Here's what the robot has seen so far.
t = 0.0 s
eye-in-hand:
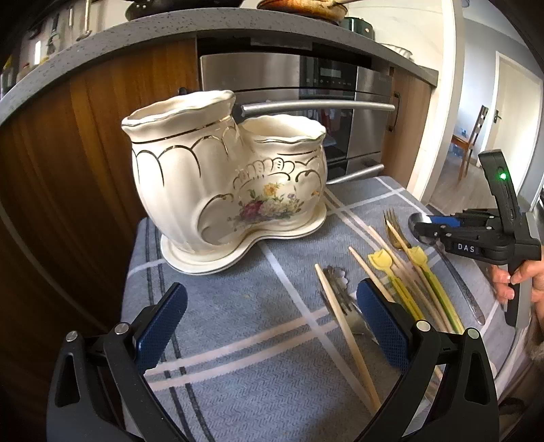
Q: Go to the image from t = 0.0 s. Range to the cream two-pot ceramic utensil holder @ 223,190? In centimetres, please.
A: ~13.8 centimetres
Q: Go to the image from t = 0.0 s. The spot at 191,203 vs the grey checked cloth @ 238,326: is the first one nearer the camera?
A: Yes
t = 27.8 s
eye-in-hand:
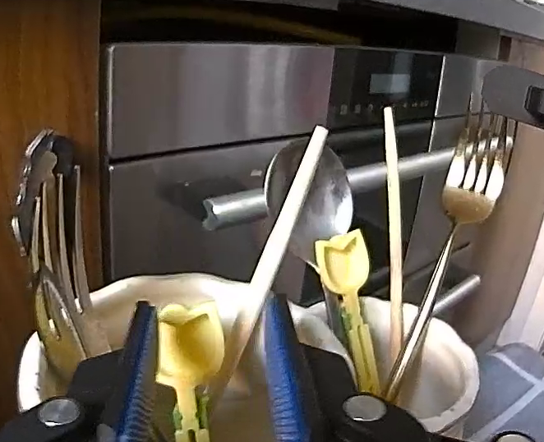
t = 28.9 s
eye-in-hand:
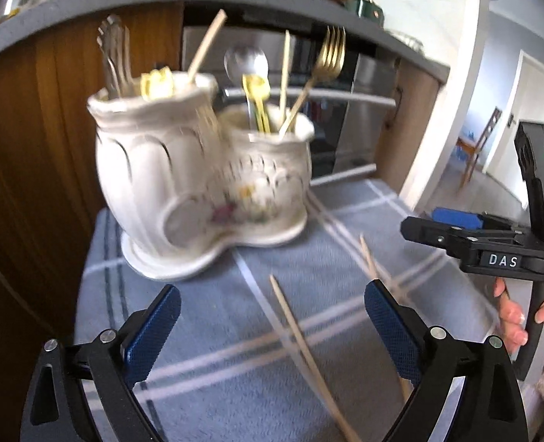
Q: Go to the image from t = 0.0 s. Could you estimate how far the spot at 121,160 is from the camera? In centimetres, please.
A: ~27.3 centimetres
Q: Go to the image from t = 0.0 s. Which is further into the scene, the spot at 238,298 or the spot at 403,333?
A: The spot at 238,298
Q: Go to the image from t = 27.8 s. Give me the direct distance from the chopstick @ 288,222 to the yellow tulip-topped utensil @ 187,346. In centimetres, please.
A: ~4.5 centimetres
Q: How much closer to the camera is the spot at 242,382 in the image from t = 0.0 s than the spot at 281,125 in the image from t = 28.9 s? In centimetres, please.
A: 7.9 centimetres
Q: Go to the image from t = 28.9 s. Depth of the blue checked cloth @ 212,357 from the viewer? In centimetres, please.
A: ~14.9 centimetres
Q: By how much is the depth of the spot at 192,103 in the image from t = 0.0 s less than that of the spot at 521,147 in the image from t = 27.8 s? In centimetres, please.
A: 65.9 centimetres
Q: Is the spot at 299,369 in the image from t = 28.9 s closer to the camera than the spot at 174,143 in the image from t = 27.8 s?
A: Yes
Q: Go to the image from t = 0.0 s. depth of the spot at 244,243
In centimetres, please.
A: ~19.8 centimetres
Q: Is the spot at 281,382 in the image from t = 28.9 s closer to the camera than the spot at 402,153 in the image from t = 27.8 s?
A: Yes
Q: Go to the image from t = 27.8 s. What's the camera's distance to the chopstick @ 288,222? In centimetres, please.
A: ~14.6 centimetres
